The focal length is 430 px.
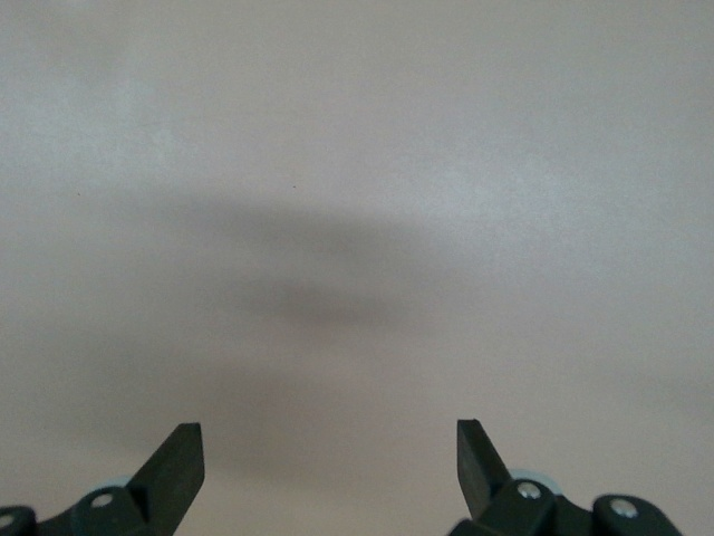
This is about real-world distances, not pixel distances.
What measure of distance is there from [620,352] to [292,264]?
349mm

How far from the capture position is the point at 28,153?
0.496 meters

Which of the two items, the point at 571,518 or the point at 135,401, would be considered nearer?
the point at 571,518

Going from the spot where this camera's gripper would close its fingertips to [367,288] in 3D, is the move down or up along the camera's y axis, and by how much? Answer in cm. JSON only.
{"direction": "up", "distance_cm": 4.0}

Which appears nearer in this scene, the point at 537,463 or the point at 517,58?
the point at 517,58

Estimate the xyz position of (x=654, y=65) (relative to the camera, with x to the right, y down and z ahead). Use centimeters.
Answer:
(27.4, -19.0, 39.8)

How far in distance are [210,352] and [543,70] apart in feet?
1.503

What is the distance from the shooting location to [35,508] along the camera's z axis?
55.0 cm

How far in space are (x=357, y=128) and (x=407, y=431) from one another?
32.8 centimetres

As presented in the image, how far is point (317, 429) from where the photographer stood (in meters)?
0.488

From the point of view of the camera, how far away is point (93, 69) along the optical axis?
0.474 metres

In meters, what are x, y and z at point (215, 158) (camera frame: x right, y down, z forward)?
(-0.156, -0.121, 0.466)

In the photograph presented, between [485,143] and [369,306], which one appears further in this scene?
[369,306]

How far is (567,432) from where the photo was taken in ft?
1.474

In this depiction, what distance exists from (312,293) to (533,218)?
0.240 meters

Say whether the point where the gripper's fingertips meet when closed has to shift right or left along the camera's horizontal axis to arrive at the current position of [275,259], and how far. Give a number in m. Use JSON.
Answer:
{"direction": "left", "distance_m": 0.081}

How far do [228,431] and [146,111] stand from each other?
1.226ft

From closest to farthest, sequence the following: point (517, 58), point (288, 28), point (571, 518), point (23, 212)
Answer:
point (571, 518) → point (517, 58) → point (288, 28) → point (23, 212)

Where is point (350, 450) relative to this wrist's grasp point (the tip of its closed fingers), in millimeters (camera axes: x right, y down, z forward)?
(1, 144, 321)

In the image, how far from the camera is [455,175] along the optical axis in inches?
17.09

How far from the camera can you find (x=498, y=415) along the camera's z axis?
457mm

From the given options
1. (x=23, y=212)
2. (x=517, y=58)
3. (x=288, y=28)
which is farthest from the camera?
(x=23, y=212)

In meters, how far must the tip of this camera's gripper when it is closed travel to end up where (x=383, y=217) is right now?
0.309

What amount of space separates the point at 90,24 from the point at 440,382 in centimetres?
54.4

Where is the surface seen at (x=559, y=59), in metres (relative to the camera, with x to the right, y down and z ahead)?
(0.191, -0.200, 0.409)

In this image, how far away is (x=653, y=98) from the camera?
15.80 inches

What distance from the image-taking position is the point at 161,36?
0.459 m
